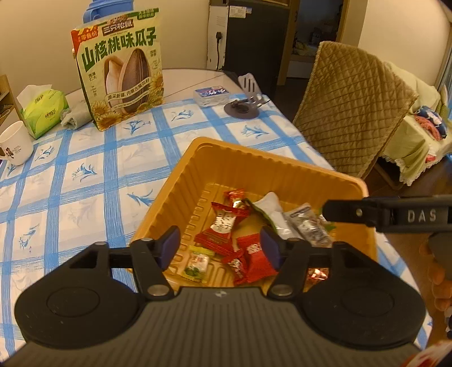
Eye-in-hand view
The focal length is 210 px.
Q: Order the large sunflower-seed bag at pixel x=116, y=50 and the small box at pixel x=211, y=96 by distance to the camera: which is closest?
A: the large sunflower-seed bag
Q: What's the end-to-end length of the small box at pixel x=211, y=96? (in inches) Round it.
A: 4 in
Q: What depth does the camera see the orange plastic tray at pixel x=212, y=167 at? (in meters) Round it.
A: 0.32 m
